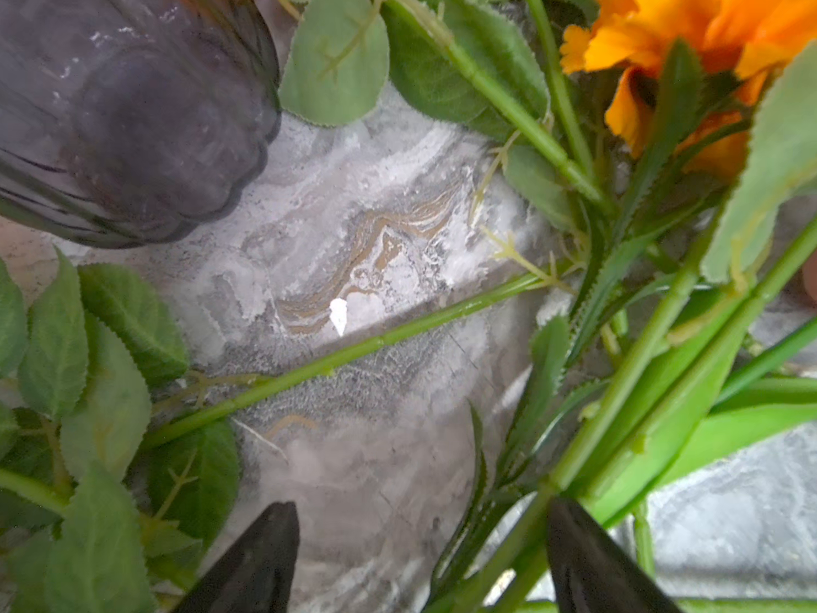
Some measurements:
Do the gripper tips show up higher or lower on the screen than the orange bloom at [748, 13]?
Lower
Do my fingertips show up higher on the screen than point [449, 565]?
Yes
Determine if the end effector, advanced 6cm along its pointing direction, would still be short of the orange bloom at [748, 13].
No
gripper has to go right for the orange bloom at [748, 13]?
Yes
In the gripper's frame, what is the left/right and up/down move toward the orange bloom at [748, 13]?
Right by 6.7cm, up by 10.3cm
